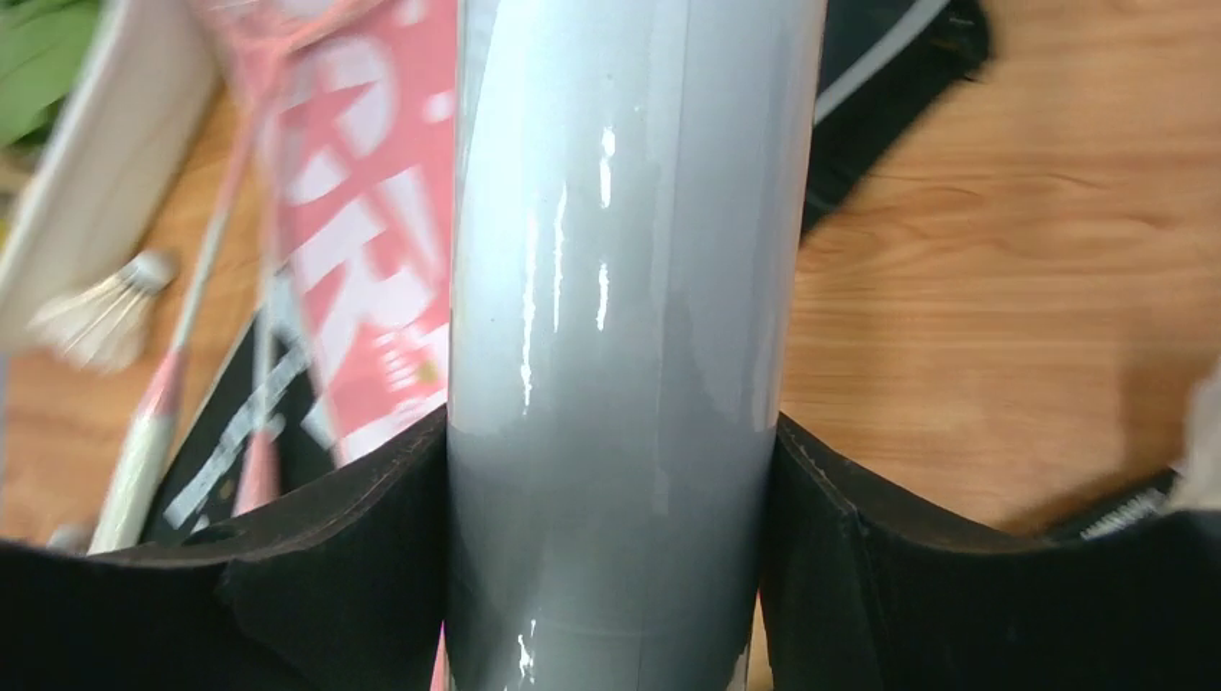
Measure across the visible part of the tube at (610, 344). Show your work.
True span ≈ 5.3 cm
Edges: (450, 339), (781, 350)
Span in the image = √((781 − 450)² + (350 − 339)²) = 331 px
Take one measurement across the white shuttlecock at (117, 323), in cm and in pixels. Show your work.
True span ≈ 5.7 cm
Edges: (97, 284), (136, 358)
Span in the image = √((136 − 97)² + (358 − 284)²) = 84 px
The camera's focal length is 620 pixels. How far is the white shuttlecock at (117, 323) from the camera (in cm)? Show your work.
Depth = focal length × true span ÷ span in the image = 620 × 5.7 ÷ 84 = 42.1 cm
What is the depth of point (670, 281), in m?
0.08
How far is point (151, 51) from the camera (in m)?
0.38
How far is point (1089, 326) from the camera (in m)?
0.22
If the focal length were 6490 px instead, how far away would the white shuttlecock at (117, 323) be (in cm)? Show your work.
Depth = focal length × true span ÷ span in the image = 6490 × 5.7 ÷ 84 = 440.4 cm
